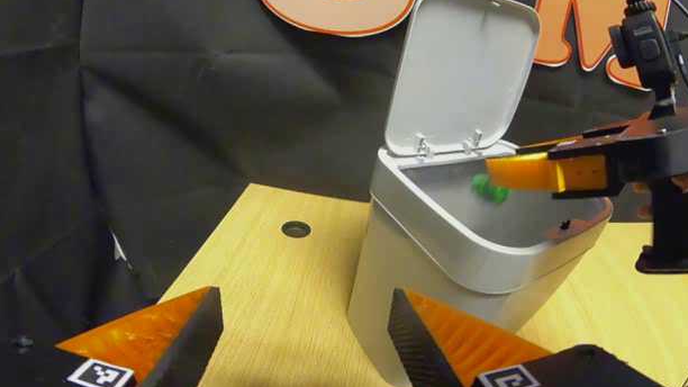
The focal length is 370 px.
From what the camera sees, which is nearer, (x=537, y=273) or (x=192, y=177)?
(x=537, y=273)

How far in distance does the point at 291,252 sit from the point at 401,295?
0.532 meters

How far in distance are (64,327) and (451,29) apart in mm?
951

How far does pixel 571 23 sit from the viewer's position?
1.568 ft

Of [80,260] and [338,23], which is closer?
[338,23]

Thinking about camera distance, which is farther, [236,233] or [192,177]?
[192,177]

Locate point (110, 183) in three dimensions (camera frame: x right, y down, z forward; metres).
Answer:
(-0.525, -0.004, 0.698)

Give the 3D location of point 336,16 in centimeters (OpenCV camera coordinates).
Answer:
(-0.6, -32.7, 52.5)

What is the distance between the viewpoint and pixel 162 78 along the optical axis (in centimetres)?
57.9

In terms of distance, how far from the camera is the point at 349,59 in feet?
1.940

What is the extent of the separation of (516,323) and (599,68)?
533 mm

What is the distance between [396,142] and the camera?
0.393 meters

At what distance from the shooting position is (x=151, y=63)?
553mm

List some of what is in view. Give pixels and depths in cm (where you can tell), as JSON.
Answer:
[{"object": "paper", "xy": [490, 189]}, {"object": "white garbage bin", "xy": [422, 279], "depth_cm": 33.7}]

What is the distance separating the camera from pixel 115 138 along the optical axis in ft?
2.090

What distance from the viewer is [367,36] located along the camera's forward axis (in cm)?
55.0

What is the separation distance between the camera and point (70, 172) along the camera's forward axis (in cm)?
57.0

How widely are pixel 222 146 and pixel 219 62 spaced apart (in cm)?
22.5
